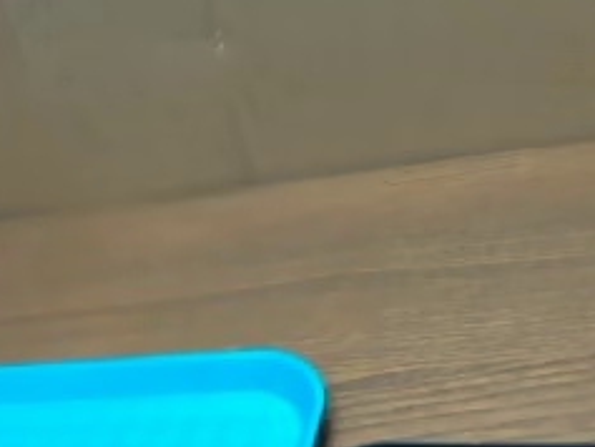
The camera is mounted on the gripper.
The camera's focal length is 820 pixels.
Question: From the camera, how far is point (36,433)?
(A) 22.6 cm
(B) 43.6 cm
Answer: B

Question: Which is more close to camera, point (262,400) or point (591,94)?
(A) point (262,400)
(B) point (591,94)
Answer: A

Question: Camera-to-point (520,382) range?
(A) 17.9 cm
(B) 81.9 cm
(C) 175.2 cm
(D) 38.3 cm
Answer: D

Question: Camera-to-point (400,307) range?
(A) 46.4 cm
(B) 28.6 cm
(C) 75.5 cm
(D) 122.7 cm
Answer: A

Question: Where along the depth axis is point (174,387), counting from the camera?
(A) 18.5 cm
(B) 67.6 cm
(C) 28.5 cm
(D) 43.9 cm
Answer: D

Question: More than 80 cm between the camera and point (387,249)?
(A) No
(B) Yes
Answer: A

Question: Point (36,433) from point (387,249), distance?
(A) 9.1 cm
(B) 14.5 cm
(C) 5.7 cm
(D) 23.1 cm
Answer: D

